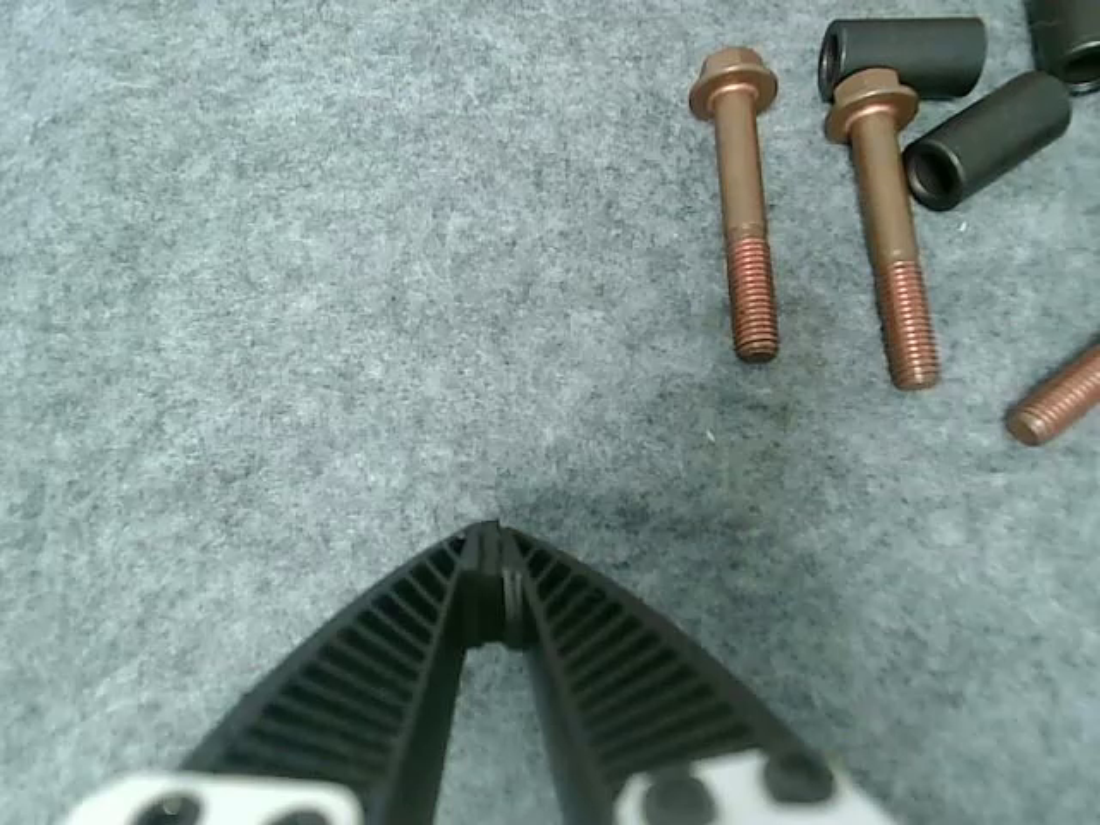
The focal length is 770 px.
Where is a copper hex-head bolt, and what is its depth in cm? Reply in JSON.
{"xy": [734, 86], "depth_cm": 18.4}
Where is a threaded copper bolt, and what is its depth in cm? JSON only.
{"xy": [1068, 396], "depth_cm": 16.2}
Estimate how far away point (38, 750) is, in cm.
15.0
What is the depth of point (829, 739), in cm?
14.8
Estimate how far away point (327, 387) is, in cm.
17.4
